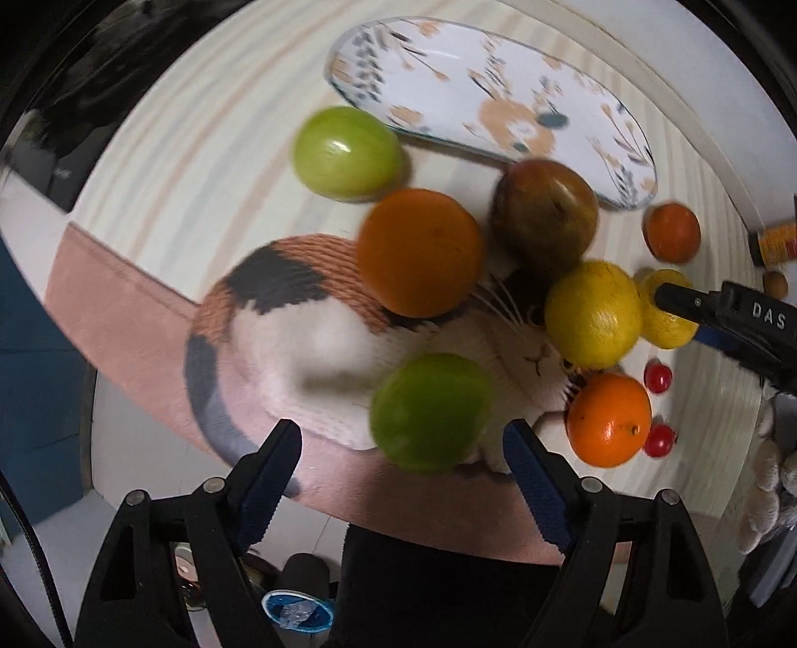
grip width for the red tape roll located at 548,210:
Red tape roll not visible
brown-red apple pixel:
546,212
